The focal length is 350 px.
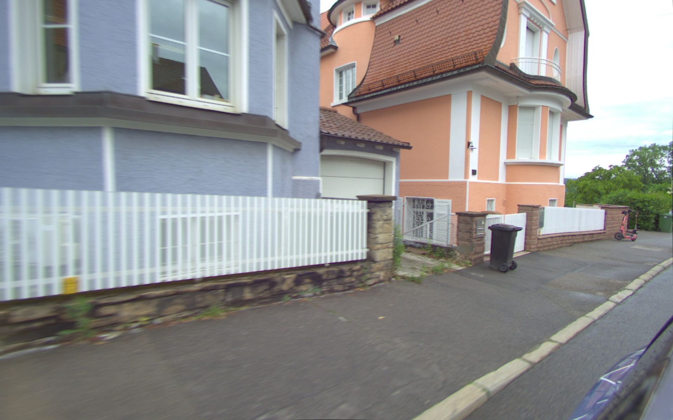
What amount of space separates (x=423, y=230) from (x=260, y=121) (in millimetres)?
6779

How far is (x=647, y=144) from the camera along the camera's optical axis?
75.4m

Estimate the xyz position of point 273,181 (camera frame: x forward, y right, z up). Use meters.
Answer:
(5.31, -0.89, 0.37)

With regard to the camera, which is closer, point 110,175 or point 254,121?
point 110,175

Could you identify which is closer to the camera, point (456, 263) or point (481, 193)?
point (456, 263)

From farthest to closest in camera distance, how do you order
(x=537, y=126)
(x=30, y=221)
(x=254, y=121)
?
1. (x=537, y=126)
2. (x=254, y=121)
3. (x=30, y=221)

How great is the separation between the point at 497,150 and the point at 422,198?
3.14 metres

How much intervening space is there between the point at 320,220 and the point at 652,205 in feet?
75.4

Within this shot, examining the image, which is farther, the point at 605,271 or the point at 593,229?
the point at 593,229

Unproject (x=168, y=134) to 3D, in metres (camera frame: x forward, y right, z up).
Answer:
(4.29, -2.01, 0.84)

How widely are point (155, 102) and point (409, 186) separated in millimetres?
9751

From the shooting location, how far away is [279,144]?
5.71m

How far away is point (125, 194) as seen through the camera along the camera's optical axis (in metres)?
3.33

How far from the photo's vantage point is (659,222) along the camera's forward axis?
64.9 ft

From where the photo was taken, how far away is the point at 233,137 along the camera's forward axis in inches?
190

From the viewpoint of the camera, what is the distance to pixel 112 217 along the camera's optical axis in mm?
3281

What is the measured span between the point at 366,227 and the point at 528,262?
16.2ft

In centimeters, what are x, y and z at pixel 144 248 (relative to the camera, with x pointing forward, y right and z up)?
(349, -187, -41)

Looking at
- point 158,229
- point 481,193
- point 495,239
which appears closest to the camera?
point 158,229

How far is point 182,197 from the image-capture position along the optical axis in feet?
12.0

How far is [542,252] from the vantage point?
921 cm

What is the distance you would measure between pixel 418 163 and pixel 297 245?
8.18 meters

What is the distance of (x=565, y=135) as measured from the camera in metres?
16.1
